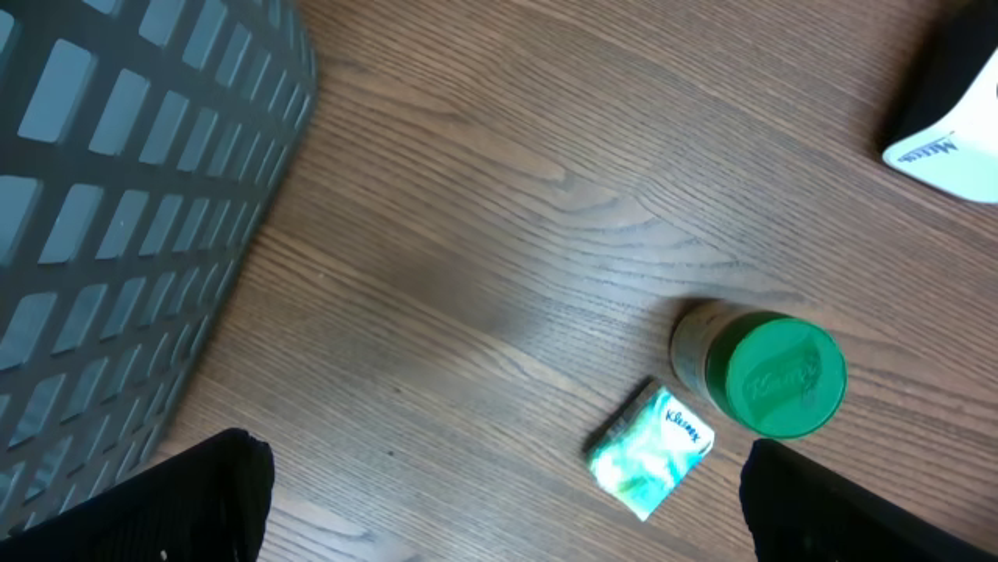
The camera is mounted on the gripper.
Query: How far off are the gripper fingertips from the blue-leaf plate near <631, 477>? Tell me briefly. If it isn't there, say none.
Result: none
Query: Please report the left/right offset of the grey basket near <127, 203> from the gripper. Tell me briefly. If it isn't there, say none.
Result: Around 0.127 metres left.
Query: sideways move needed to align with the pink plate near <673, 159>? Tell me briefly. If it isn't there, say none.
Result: none
